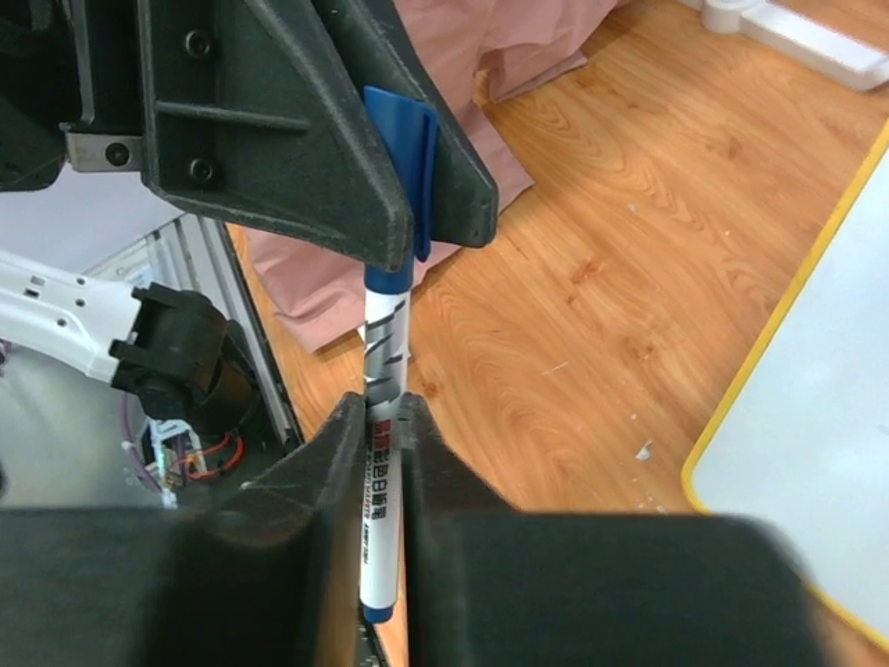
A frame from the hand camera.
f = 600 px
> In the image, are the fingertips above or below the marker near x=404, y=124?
Below.
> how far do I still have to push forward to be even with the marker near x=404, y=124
0.9 in.
